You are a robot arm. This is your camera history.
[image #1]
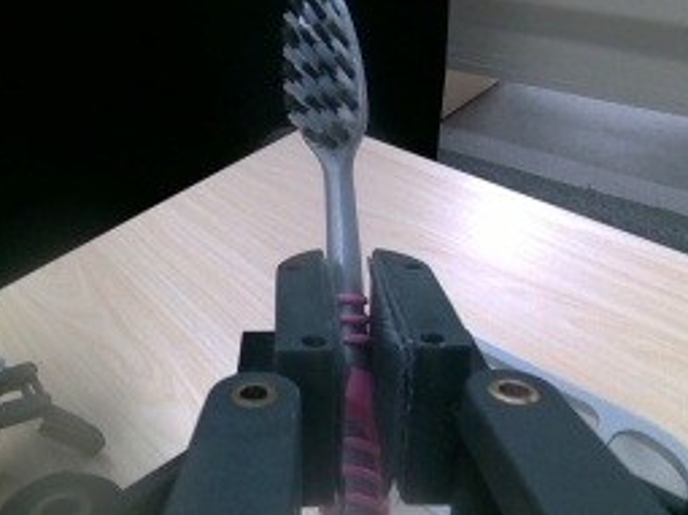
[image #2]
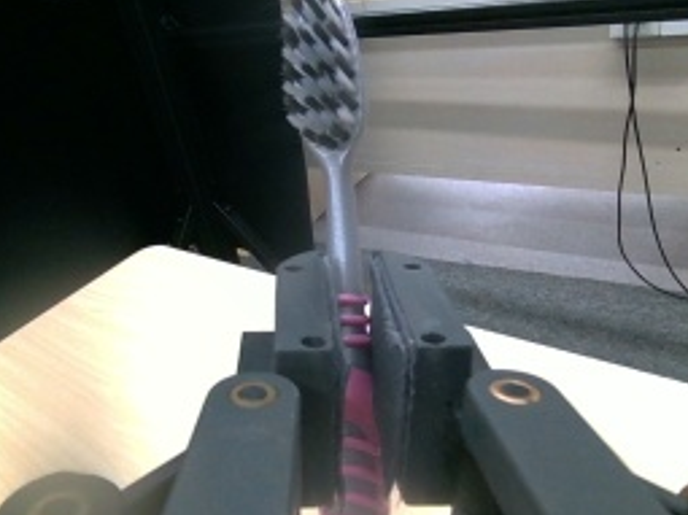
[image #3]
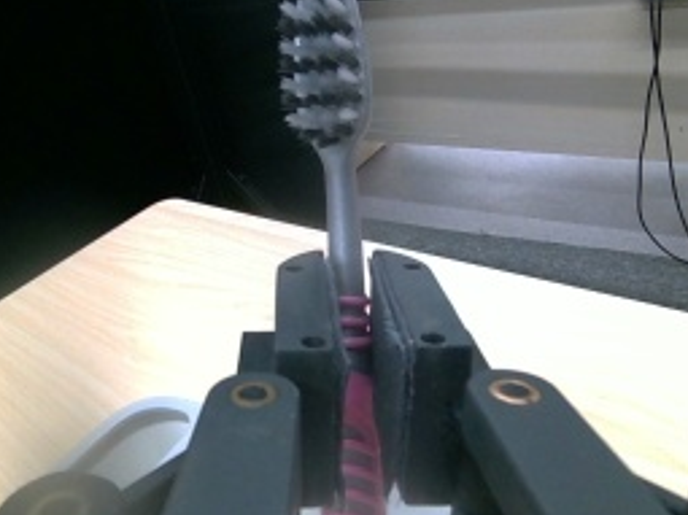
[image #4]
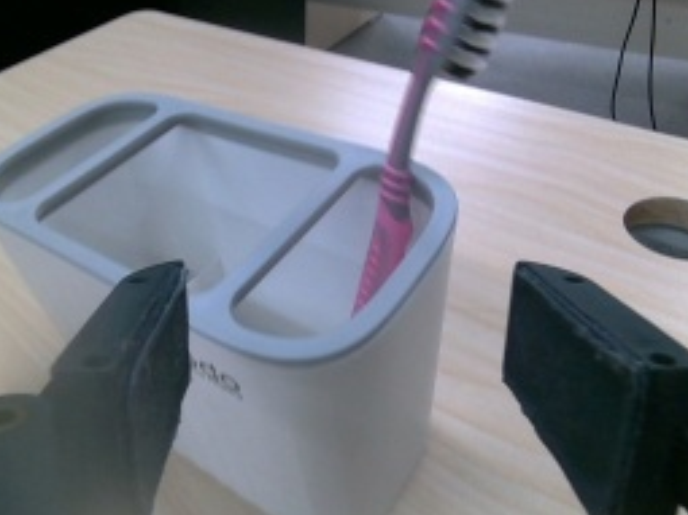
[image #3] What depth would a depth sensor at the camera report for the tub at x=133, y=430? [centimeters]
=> 21.0 cm
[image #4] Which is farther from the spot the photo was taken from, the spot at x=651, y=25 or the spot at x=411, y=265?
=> the spot at x=651, y=25
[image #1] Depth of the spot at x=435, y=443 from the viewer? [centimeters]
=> 8.2 cm
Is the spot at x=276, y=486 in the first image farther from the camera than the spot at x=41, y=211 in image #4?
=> nope
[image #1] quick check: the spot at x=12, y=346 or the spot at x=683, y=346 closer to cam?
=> the spot at x=683, y=346
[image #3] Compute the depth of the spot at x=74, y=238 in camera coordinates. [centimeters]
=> 140.0 cm
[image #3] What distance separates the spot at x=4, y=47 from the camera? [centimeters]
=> 118.9 cm
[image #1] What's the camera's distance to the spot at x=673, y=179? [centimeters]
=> 165.4 cm
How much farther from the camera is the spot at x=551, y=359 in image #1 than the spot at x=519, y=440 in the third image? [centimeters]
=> 33.3 cm
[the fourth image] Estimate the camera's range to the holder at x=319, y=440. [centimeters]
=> 14.7 cm
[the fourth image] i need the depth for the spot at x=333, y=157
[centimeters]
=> 17.8 cm
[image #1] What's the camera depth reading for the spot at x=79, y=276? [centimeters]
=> 53.3 cm
